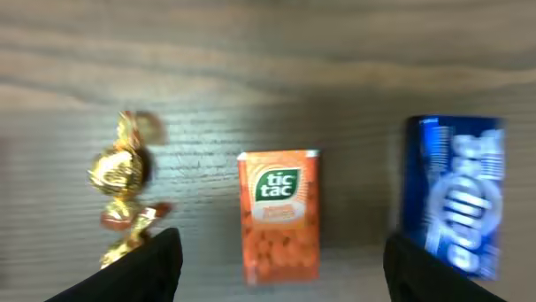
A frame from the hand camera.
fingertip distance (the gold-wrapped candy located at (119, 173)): 9.1 cm
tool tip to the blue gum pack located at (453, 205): 8.8 cm
